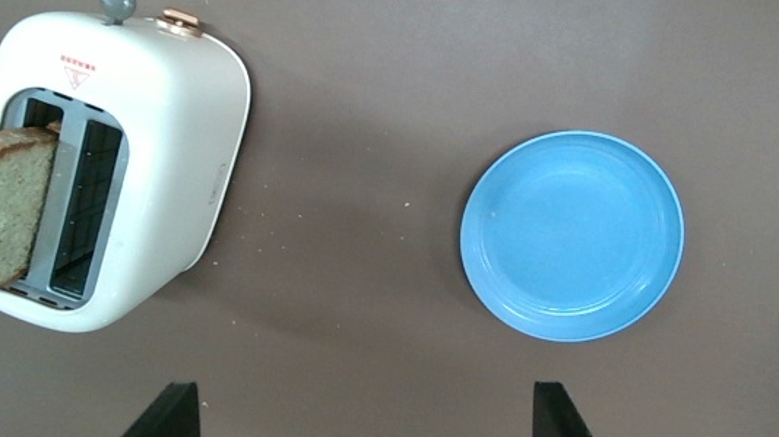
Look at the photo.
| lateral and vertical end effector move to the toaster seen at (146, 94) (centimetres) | 15.7 to the left, 10.0 up |
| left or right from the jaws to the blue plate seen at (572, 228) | right |
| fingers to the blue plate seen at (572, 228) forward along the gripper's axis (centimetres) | 36.5 |
